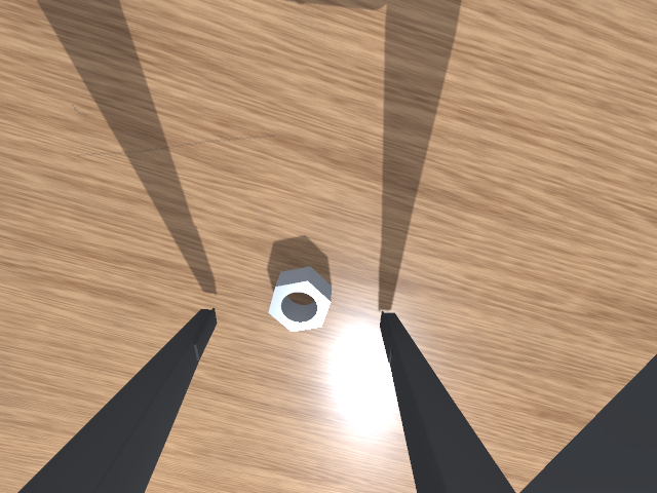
Input: Along the approach vector, what's the offset from the TCP to the surface at <327, 259>?
Output: About 0.7 cm.
Input: Fingertips: closer than 10 cm to the surface at <370, 155>? Write 1 for yes and 0 for no.
Output: 1
Input: Which way, and how far, should the hand shift sideways to be centered on the surface at <79, 113>?
Output: Left 8.4 cm.
Input: In which direction and by how much should the end effector translate sideways to align with the surface at <327, 259>?
Output: Right 1.4 cm.
